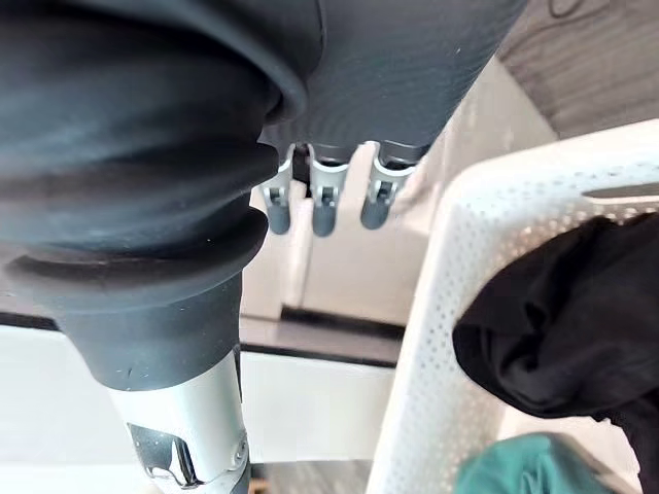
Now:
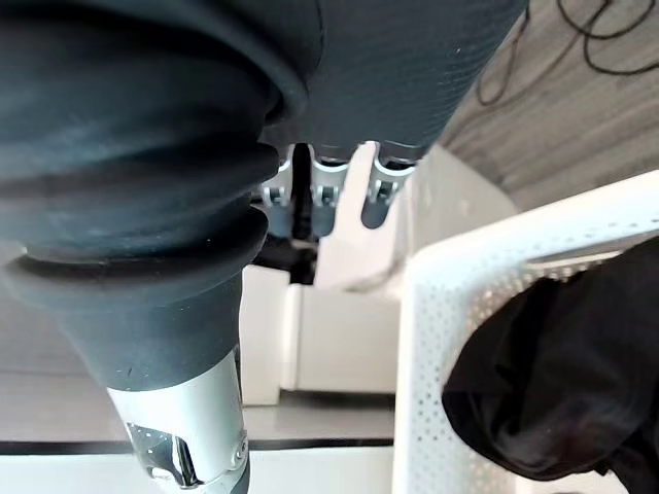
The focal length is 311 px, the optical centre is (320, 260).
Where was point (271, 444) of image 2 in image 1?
[270, 350]
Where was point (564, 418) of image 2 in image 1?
[587, 366]
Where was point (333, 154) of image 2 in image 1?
on the gripper
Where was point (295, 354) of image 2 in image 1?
[302, 271]
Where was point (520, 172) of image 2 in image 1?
[577, 107]
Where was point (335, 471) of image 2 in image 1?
[332, 383]
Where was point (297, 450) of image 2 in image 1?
[297, 359]
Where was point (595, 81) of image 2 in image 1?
out of view
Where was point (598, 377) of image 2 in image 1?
[641, 330]
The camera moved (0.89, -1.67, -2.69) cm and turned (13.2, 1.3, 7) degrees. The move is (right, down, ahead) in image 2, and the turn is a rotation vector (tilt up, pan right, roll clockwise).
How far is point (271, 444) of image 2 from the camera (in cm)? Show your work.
Same point in image 1: (270, 350)
Lens distortion: small
With the camera's turn undone = (270, 350) rotated by (-13.2, -1.3, -7) degrees = (274, 442)
Disparity in x = 274 − 271 = 3 px, too small to triangulate
Estimated depth ≈ 26.1 cm
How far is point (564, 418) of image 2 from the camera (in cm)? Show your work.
Same point in image 1: (587, 366)
Lens distortion: small
With the camera's turn undone = (587, 366) rotated by (-13.2, -1.3, -7) degrees = (617, 413)
Disparity in x = 617 − 564 = 53 px
Pixels from centre = 617 − 320 = 297 px
Depth = (focal length × move right − pixels from centre × move ahead) ÷ disparity = (311 × 0.89 − 297 × (-2.69)) ÷ 53 = (276.79 − (-798.93)) ÷ 53 = 1075.72 ÷ 53 = 20.3 cm
